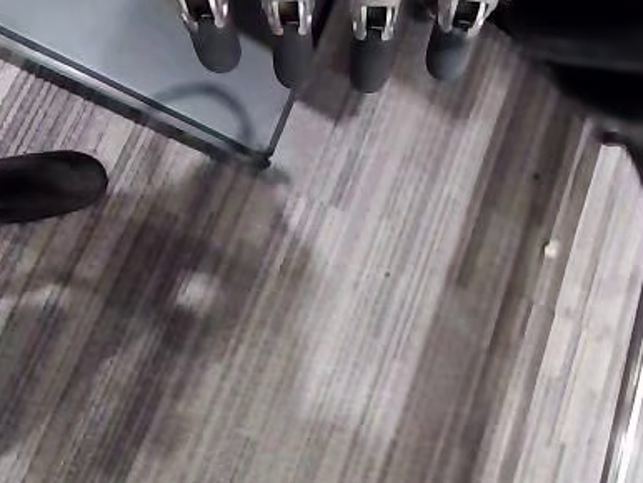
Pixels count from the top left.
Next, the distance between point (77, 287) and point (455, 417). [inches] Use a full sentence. The direct distance between point (77, 287) and point (455, 417) works out to 20.8 in.
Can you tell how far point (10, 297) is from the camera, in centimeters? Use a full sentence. Seen from the camera, point (10, 297) lies at a depth of 54.4 cm.
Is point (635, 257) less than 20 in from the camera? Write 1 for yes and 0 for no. 0
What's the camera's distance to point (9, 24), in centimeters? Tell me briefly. The distance between the lens and point (9, 24) is 40.7 cm.
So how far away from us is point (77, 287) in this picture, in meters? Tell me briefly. Measured from the camera, point (77, 287) is 0.565 m away.
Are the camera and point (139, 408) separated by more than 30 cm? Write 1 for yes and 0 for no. 1
